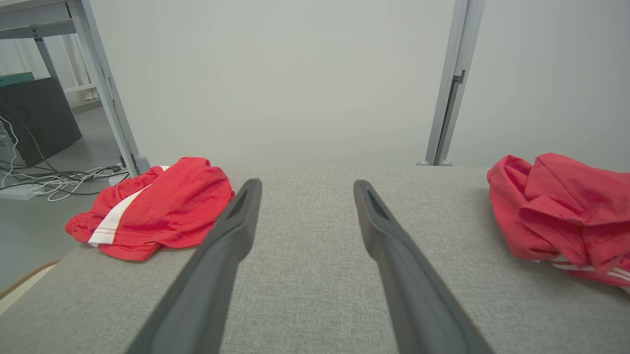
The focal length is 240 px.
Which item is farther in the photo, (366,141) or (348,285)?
(366,141)

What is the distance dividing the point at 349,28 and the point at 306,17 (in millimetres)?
109

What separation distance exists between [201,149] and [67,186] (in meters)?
0.883

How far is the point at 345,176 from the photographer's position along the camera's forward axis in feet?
1.347

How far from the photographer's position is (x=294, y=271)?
23.7cm

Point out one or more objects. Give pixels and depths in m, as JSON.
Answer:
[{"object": "red garment", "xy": [152, 206], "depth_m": 0.292}, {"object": "metal frame leg", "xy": [102, 84], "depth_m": 0.776}]

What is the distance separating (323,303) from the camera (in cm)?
20.8

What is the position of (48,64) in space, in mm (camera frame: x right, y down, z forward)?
(-1747, -708, 1466)

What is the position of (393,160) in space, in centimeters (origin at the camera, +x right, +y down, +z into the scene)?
(24.1, -3.3, 73.8)

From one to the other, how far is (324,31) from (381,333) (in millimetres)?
638

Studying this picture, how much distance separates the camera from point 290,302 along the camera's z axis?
21.0 cm

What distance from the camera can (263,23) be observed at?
60.9cm

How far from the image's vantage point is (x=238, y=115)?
2.406ft

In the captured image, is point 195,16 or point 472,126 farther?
point 472,126

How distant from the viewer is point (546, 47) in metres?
0.566

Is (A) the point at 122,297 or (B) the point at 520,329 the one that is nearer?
(B) the point at 520,329

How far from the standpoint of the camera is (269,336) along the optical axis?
0.615ft

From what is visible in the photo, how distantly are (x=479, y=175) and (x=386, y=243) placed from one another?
0.413 m
